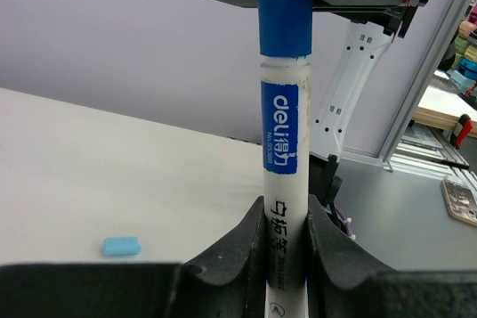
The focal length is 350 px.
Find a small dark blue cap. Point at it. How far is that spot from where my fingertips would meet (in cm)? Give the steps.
Where the fingertips would meet: pixel (284, 203), depth ~ 14.9 cm
Small dark blue cap: pixel (285, 4), depth ~ 8.8 cm
Forward = object depth - fingertip depth = 8.8 - 14.9 = -6.1 cm
Right of the fingertips ~ 0.1 cm
Down from the fingertips ~ -5.8 cm
Distance = sqrt(forward**2 + right**2 + down**2) = sqrt((-6.1)**2 + 0.1**2 + (-5.8)**2) = 8.4 cm
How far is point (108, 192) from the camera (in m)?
0.532
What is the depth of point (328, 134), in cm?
48.5
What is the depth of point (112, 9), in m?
0.677
